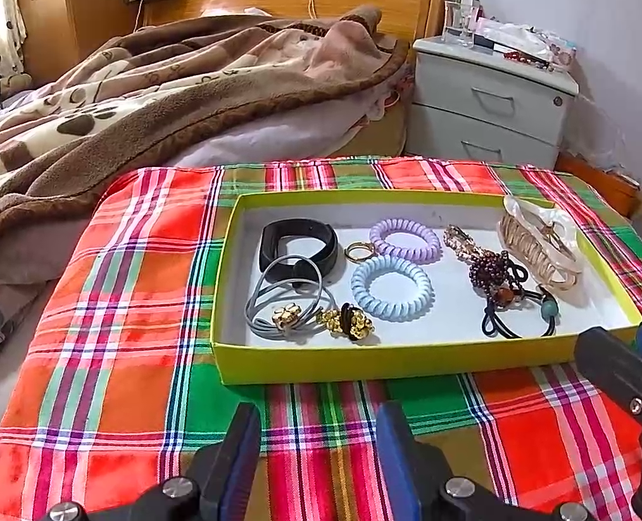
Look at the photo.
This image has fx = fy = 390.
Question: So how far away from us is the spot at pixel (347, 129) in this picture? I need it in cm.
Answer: 74.9 centimeters

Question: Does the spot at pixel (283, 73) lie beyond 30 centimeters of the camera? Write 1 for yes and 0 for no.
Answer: 1

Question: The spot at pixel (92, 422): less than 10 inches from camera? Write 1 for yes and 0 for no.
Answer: 1

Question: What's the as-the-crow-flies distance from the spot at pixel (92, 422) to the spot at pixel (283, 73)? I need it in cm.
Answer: 66.0 centimeters

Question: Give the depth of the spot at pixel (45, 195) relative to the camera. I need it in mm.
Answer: 400 millimeters

